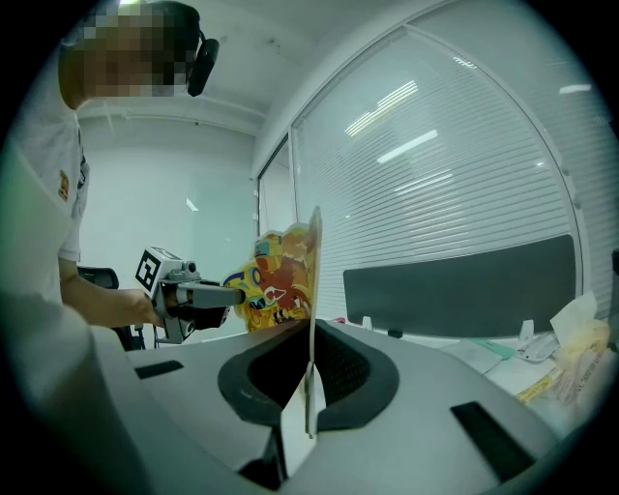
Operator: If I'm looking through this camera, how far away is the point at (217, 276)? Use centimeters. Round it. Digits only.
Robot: 148
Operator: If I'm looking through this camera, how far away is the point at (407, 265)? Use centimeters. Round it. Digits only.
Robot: 43
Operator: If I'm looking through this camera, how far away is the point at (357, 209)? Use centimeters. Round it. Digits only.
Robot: 64
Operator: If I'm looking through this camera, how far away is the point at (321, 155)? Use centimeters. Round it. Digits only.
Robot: 85
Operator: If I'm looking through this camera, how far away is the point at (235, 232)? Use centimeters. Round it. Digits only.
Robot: 167
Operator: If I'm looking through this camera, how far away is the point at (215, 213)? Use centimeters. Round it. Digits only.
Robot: 158
